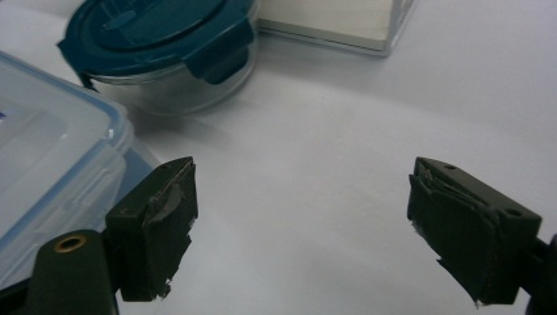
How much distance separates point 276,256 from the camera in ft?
0.544

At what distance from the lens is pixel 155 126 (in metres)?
0.236

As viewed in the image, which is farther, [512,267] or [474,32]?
[474,32]

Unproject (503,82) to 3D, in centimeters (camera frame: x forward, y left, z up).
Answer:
(20.1, -16.0, 5.3)

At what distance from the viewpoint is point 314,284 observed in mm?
155

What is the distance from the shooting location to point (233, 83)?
0.222 meters

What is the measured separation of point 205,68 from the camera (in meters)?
0.178

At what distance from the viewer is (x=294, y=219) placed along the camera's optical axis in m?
0.176

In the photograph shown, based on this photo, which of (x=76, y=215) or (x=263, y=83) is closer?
(x=76, y=215)

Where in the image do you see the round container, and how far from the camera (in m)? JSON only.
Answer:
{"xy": [163, 40], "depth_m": 0.181}

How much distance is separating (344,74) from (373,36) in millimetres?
37

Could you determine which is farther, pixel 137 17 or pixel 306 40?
pixel 306 40

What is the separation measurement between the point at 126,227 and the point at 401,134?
0.583 ft

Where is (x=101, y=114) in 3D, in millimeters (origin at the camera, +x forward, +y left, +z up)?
(156, 97, 23)

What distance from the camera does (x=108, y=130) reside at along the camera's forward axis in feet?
0.489

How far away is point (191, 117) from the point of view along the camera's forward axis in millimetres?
234

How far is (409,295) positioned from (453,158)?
8.9 cm

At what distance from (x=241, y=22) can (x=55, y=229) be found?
0.495ft
